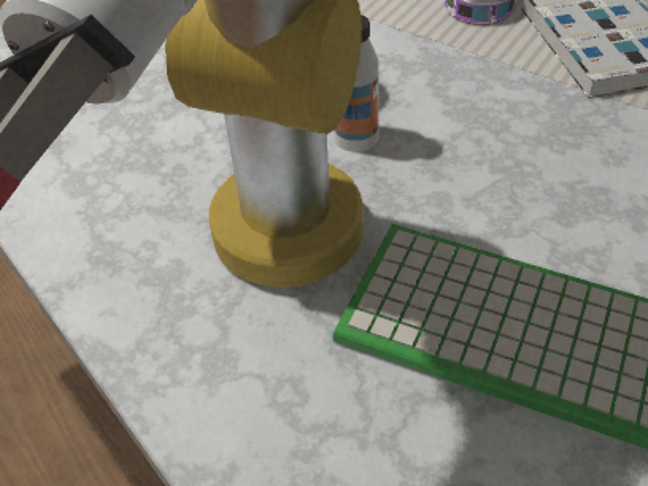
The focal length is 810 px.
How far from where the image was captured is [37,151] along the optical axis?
0.314 meters

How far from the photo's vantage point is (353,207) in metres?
0.712

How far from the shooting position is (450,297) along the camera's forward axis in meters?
0.664

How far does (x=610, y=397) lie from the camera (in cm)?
59.3

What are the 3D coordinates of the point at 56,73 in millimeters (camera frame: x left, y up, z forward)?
(104, 66, 319)

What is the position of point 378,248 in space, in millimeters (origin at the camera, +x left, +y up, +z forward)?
(-48, -5, 708)

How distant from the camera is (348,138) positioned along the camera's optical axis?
31.57 inches

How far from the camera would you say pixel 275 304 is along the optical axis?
0.689 m

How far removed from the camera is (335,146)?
0.820 m

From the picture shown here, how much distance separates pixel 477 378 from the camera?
2.013 feet

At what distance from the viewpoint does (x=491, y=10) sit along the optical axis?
3.076 ft

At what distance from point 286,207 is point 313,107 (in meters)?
0.131

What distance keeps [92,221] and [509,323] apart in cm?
39.1

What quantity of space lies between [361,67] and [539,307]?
0.270 m

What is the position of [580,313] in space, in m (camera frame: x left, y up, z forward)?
(-0.207, -0.057, 0.649)
